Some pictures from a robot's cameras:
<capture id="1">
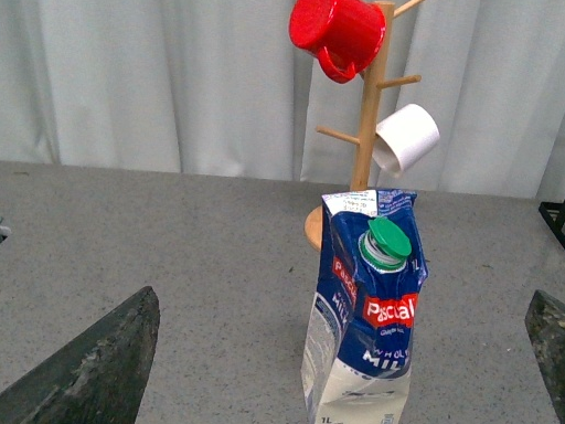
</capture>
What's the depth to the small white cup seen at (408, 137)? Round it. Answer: 51 cm
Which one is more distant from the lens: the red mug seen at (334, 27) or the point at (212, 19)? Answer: the point at (212, 19)
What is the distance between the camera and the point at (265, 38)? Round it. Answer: 61 cm
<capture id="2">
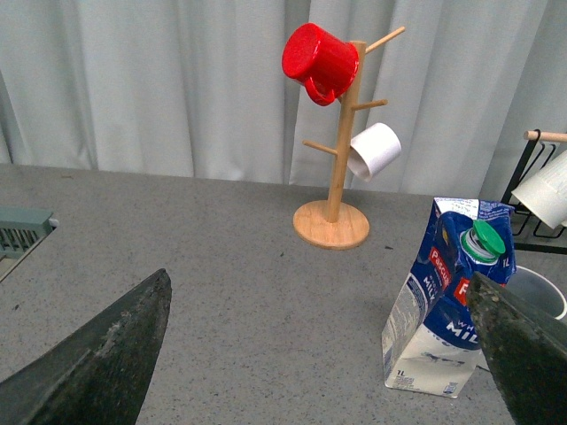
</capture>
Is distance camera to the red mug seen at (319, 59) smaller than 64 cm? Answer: yes
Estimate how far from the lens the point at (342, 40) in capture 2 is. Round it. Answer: 57 cm
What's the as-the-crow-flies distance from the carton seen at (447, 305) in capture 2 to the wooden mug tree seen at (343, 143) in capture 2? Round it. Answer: 30 cm
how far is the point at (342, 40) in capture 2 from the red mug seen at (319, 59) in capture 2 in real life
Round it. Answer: 21 cm
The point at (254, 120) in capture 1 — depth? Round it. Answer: 67 cm
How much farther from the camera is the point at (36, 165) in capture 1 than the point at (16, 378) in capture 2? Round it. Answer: 67 cm
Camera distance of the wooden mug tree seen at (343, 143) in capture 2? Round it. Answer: 51 cm
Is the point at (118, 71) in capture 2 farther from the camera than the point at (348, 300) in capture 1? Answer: yes
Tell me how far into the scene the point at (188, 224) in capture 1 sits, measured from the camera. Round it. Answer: 61 cm
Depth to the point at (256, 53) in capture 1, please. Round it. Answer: 62 cm
